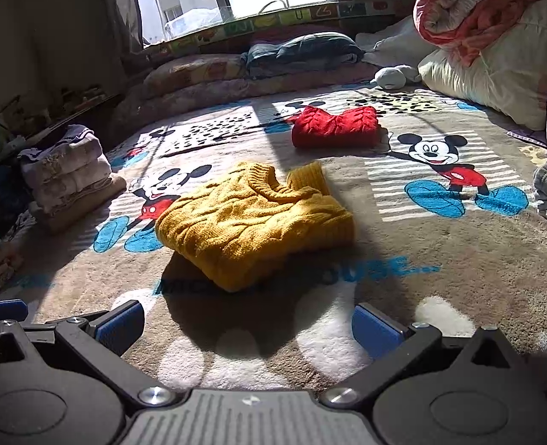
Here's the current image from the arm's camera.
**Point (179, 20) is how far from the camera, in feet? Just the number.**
5.6

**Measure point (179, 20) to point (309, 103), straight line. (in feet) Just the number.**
4.2

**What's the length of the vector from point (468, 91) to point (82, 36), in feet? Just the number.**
7.5

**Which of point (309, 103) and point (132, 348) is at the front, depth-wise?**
point (132, 348)

